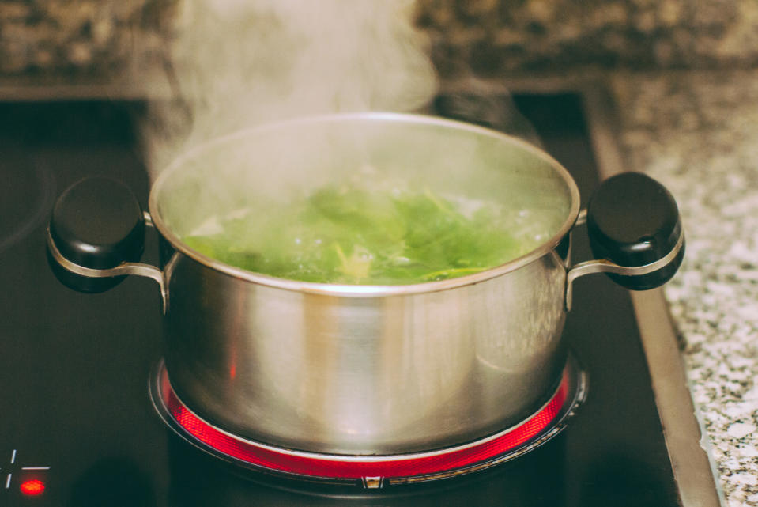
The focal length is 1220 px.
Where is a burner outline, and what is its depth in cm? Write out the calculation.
Position in the image: (370, 478)
Opposite edges: (180, 437), (566, 424)
Size in pixels = √((566 - 180)² + (437 - 424)²) = 386 px
Physical size ≈ 18.9 cm
Depth = focal length × physical size / size in pixels = 1220 × 18.9 / 386 = 59.7 cm
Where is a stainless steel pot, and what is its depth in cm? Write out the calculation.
Position in the image: (361, 331)
Opposite edges: (67, 284), (674, 270)
Size in pixels = √((674 - 67)² + (284 - 270)²) = 607 px
Physical size ≈ 28.5 cm
Depth = focal length × physical size / size in pixels = 1220 × 28.5 / 607 = 57.3 cm
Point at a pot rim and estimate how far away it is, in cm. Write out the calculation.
Position in the image: (366, 289)
Opposite edges: (151, 213), (578, 213)
Size in pixels = 578 - 151 = 427 px
Physical size ≈ 18.8 cm
Depth = focal length × physical size / size in pixels = 1220 × 18.8 / 427 = 53.7 cm
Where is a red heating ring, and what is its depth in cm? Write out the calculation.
Position in the image: (368, 463)
Opposite edges: (188, 432), (548, 425)
Size in pixels = √((548 - 188)² + (432 - 425)²) = 360 px
Physical size ≈ 17.4 cm
Depth = focal length × physical size / size in pixels = 1220 × 17.4 / 360 = 59.0 cm
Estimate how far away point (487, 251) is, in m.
0.654
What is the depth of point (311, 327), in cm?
53.3
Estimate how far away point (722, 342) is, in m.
0.685
